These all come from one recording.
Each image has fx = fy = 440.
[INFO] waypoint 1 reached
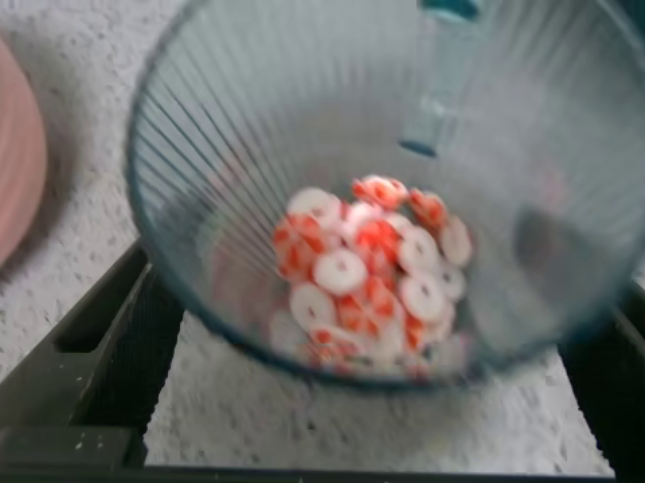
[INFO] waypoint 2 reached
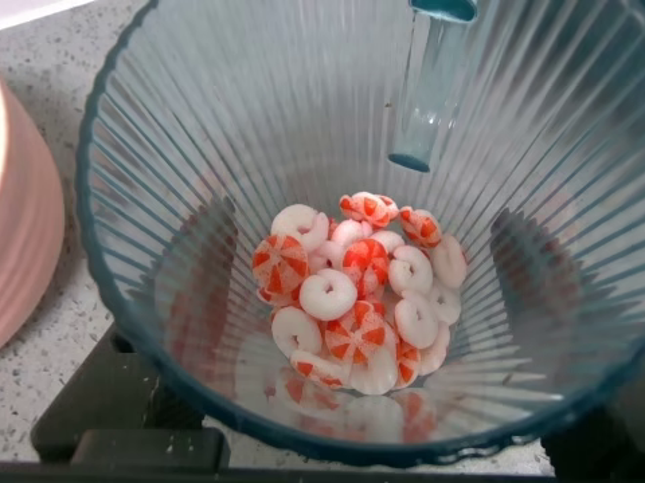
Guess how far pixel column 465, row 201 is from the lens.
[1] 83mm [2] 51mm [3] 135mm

[3] 135mm

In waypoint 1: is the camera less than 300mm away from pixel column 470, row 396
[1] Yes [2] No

[1] Yes

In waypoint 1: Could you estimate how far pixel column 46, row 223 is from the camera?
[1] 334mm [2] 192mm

[2] 192mm

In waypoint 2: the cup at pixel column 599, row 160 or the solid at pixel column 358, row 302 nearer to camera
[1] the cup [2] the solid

[1] the cup

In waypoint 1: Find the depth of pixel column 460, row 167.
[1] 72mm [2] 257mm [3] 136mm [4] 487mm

[3] 136mm

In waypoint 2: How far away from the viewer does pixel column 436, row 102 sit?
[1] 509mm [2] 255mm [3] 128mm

[3] 128mm

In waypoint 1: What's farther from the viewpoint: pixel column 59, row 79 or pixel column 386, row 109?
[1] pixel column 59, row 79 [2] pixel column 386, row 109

[1] pixel column 59, row 79

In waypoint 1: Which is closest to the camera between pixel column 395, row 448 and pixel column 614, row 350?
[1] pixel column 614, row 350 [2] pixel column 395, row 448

[1] pixel column 614, row 350

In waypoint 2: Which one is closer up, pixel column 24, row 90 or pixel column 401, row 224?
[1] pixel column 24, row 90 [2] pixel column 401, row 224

[2] pixel column 401, row 224

